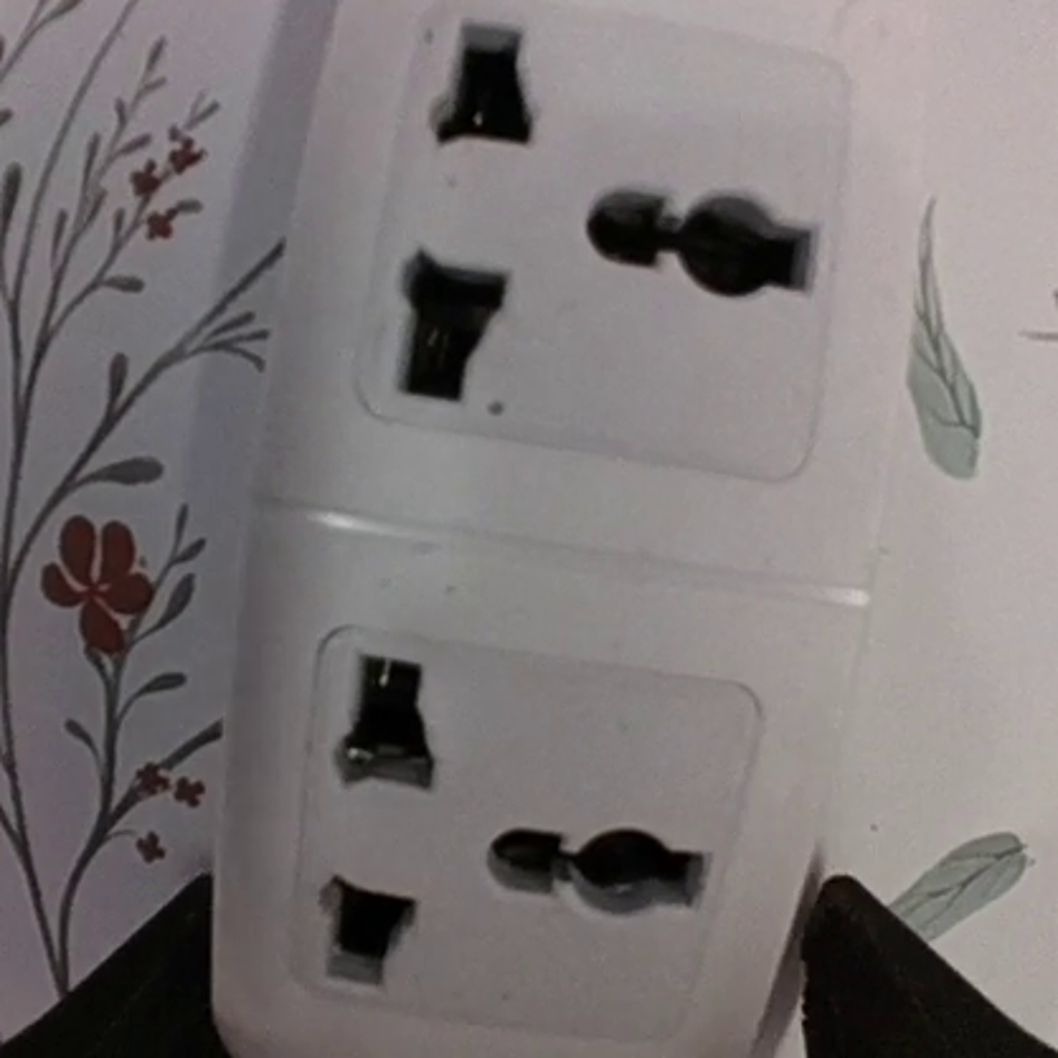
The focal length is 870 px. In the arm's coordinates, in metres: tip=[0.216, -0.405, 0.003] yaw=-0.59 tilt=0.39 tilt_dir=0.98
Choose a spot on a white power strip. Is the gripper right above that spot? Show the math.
White power strip: at (594, 305)
Where the gripper would land: (524, 933)
Gap right in the picture ≈ 0.005 m
Gap up in the picture ≈ 0.067 m
Picture right, in the arm's axes = (cos(yaw), sin(yaw)) = (cos(-0.59), sin(-0.59)) = (0.831, -0.556)
Picture up, in the arm's axes = (-sin(yaw), cos(yaw)) = (0.556, 0.831)
Move = gap right × picture right + gap up × picture up = 0.005 × (0.831, -0.556) + 0.067 × (0.556, 0.831) = (0.041, 0.053) m
New position = tip + move = (0.216, -0.405) + (0.041, 0.053) = (0.257, -0.352) m
Distance to move = √(0.041² + 0.053²) = 0.067 m
Lined up (within 0.02 m)? 0.067 ≥ 0.02, so no
